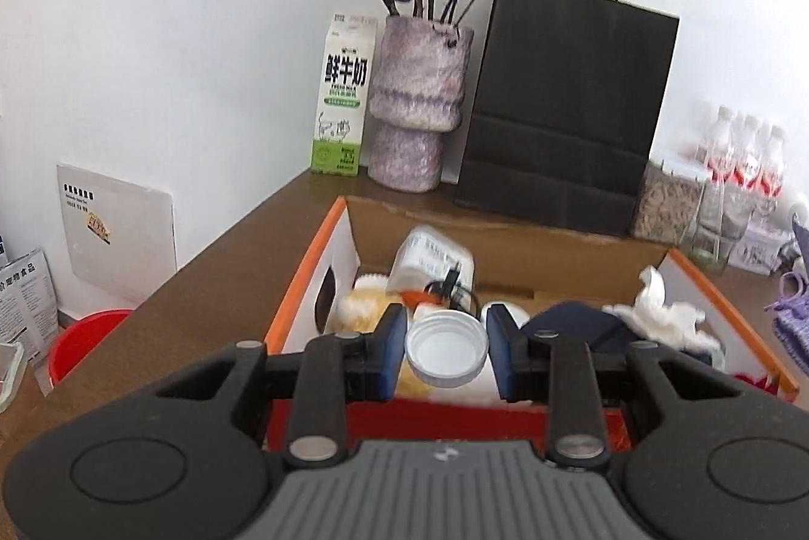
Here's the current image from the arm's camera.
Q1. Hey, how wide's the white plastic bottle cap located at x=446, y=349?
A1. about 2.4 cm

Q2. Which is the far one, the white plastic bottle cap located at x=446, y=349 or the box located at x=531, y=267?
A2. the box

